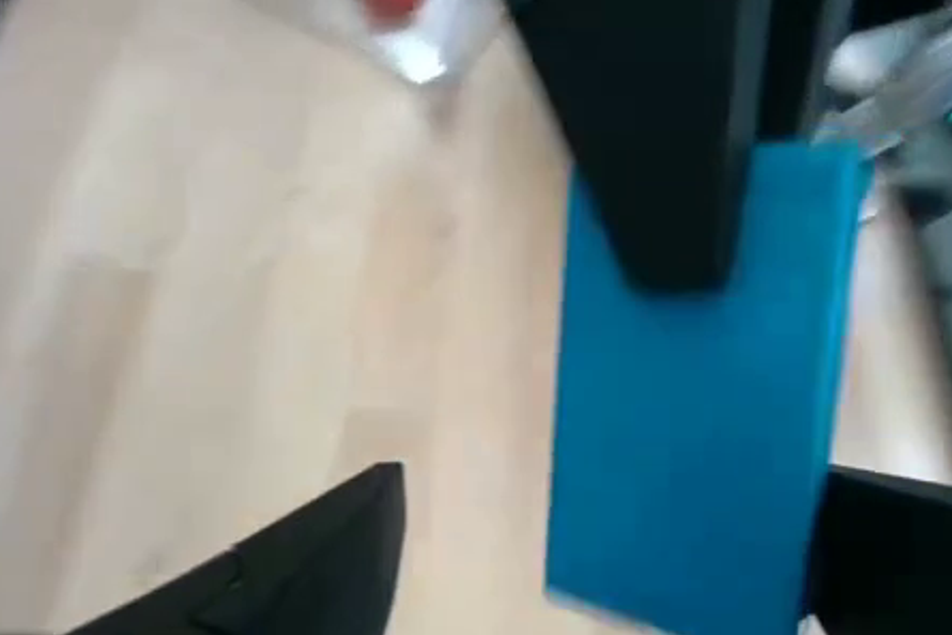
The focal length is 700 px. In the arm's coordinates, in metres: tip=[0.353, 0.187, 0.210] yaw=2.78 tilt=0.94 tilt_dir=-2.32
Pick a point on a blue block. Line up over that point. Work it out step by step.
Blue block: at (696, 375)
Spot straight below the gripper: (596, 497)
Error right in the picture ≈ -0.002 m
Error up in the picture ≈ 0.007 m
Picture right, in the arm's axes = (cos(yaw), sin(yaw)) = (cos(2.78), sin(2.78)) = (-0.935, 0.354)
Picture up, in the arm's axes = (-sin(yaw), cos(yaw)) = (-0.354, -0.935)
Move = error right × picture right + error up × picture up = -0.002 × (-0.935, 0.354) + 0.007 × (-0.354, -0.935) = (-0.001, -0.007) m
New position = tip + move = (0.353, 0.187) + (-0.001, -0.007) = (0.352, 0.180) m
Distance to move = √((-0.001)² + (-0.007)²) = 0.007 m
Lined up to begin with (within 0.02 m)? 0.007 < 0.02, so yes
